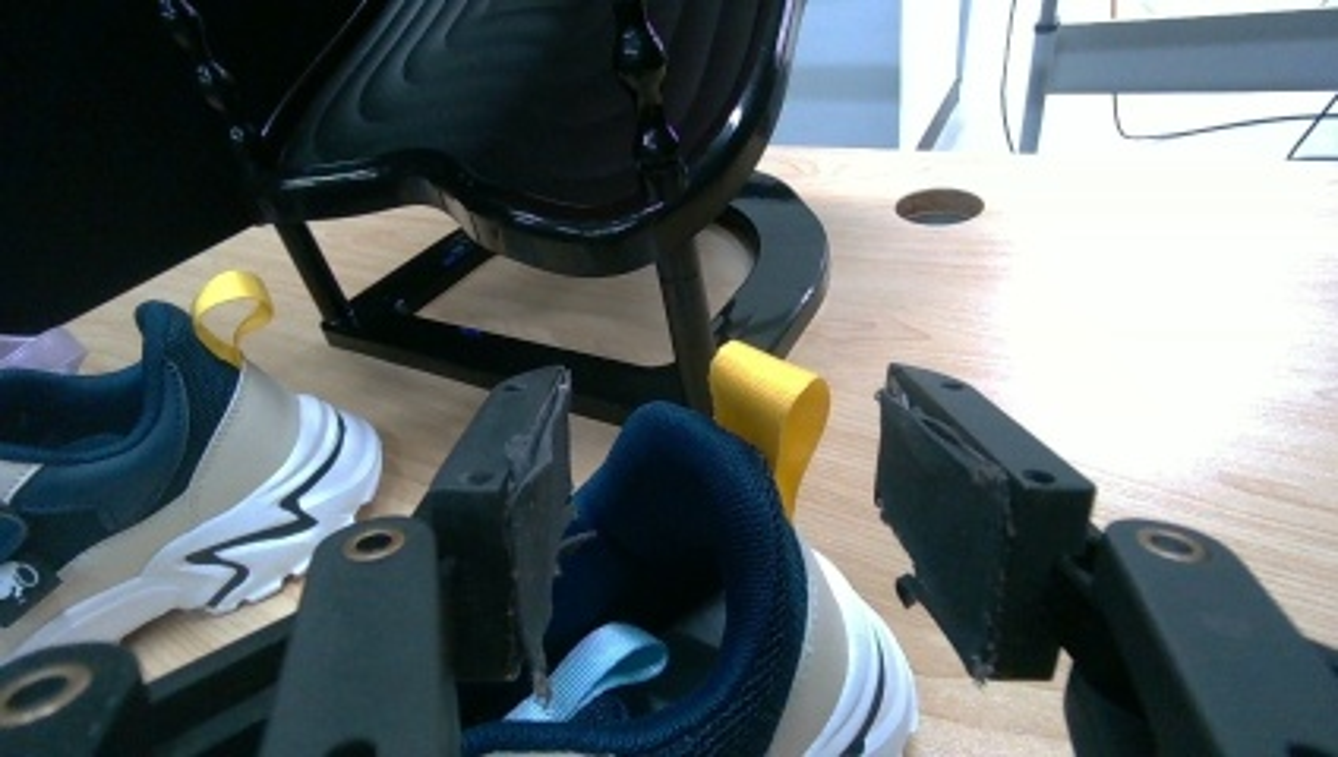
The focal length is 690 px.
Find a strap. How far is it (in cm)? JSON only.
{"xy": [774, 399], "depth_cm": 12.7}
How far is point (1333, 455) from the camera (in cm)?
22.7
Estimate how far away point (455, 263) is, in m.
0.45
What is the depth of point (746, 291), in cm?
34.9
